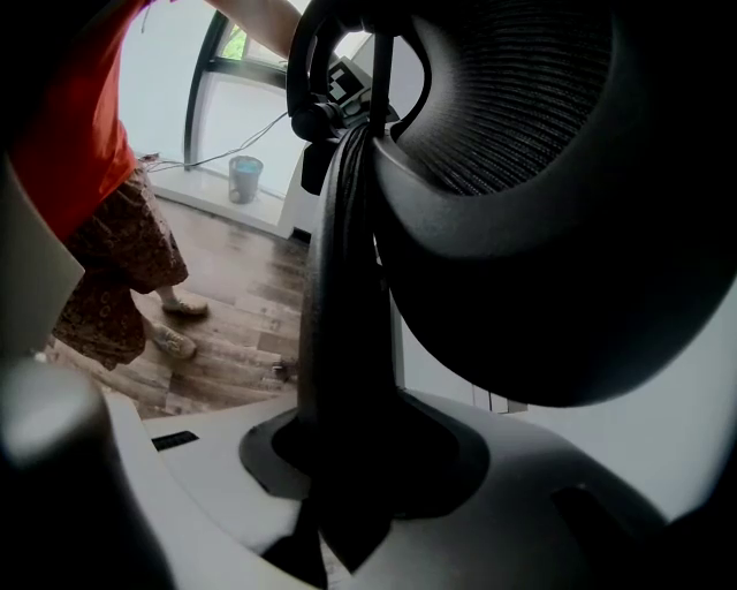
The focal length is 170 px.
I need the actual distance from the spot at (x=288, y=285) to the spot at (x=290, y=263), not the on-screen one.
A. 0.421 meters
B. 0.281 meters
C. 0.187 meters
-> C. 0.187 meters
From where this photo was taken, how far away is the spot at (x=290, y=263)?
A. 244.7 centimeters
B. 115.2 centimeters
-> B. 115.2 centimeters
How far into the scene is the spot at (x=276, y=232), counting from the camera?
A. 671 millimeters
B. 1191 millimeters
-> B. 1191 millimeters
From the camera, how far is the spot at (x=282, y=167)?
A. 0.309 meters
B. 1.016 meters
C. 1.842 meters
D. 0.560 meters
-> B. 1.016 meters
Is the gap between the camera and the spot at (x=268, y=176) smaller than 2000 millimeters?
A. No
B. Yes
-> B. Yes
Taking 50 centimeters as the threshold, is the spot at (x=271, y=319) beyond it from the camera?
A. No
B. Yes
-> B. Yes
